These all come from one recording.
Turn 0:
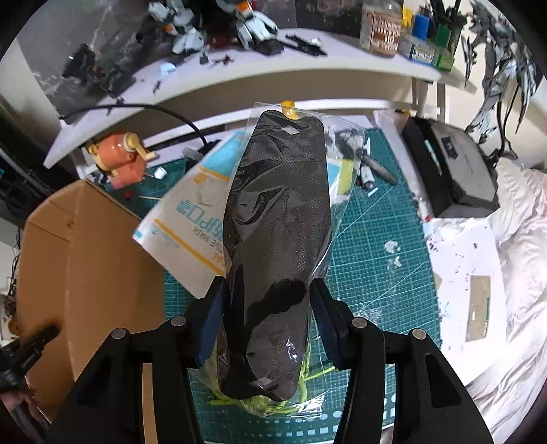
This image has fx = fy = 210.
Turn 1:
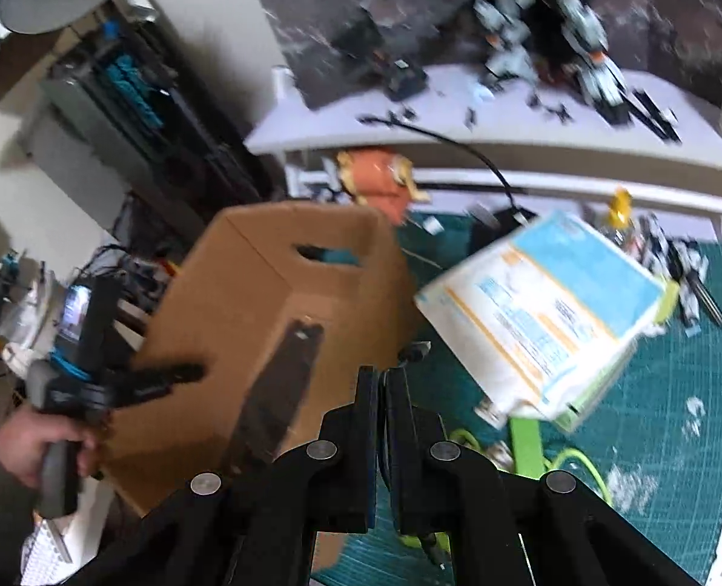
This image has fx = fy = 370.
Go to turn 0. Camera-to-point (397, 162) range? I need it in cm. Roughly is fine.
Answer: approximately 27 cm
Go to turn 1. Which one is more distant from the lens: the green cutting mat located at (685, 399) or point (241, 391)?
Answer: point (241, 391)
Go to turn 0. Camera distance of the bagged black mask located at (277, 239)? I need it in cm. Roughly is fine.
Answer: approximately 11 cm
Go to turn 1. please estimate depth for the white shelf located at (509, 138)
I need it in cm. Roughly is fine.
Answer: approximately 30 cm
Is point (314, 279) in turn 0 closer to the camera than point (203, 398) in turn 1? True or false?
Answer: true
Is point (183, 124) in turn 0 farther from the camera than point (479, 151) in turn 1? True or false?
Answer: false
